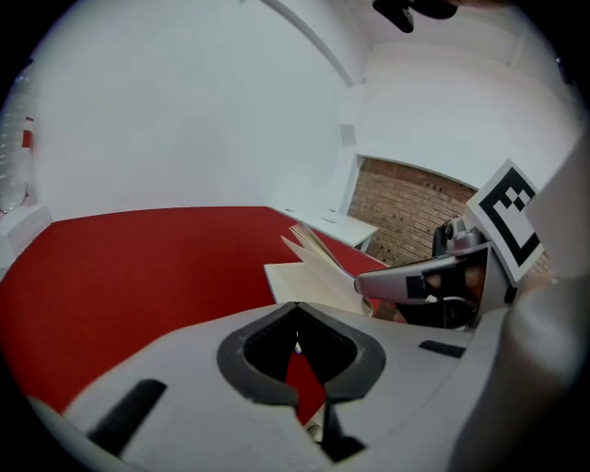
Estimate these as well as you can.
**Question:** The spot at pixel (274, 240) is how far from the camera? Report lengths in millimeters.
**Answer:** 477 mm.

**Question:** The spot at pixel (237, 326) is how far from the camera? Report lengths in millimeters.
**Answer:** 64 mm.

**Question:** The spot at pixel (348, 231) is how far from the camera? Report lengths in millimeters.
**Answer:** 817 mm.

